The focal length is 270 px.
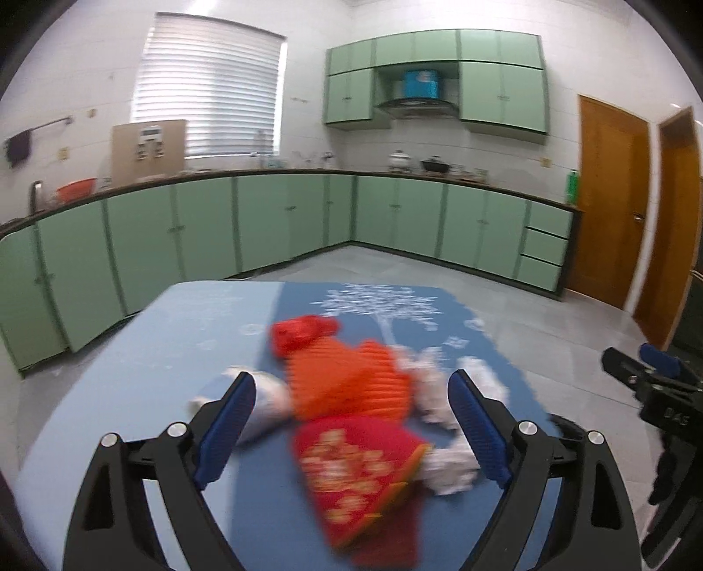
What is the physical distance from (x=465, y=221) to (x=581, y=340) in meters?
1.30

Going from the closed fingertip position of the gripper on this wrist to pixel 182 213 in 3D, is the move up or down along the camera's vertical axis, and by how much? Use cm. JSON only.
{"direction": "up", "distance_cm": 53.1}

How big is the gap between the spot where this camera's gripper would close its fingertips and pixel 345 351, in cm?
9.8

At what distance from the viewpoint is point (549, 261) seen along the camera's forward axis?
5.513 ft

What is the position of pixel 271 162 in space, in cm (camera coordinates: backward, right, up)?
(-219.9, -74.2, 127.1)

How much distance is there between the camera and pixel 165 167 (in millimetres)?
1232

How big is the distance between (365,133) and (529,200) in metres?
2.02

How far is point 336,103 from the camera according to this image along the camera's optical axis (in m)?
2.35

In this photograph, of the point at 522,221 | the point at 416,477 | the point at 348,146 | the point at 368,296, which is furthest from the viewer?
the point at 348,146

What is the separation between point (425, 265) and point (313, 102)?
6.845ft

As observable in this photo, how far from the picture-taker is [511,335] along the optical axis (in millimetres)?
1280

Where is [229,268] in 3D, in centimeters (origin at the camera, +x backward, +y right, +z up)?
(-168.6, -82.9, 20.5)

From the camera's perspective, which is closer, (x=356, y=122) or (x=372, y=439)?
(x=372, y=439)

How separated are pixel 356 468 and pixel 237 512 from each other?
0.10 m

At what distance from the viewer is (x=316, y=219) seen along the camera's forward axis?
2229 millimetres

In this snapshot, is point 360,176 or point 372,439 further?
point 360,176

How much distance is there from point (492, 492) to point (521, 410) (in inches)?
4.54

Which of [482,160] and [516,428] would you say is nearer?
[516,428]

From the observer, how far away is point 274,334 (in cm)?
30.6

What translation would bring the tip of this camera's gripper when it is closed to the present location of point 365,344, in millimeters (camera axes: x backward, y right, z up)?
(-140, 15, -12)

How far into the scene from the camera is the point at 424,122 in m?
2.31

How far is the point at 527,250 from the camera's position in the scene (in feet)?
5.82

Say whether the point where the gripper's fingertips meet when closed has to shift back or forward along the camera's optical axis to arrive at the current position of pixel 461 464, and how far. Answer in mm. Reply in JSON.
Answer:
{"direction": "forward", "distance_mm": 27}

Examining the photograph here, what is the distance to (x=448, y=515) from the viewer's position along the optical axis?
14.4 centimetres

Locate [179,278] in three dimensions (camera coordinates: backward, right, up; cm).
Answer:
(-139.3, -104.9, 12.5)

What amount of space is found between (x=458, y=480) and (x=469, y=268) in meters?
2.22

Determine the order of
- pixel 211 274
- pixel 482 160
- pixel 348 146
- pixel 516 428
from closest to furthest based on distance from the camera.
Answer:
pixel 516 428
pixel 211 274
pixel 482 160
pixel 348 146
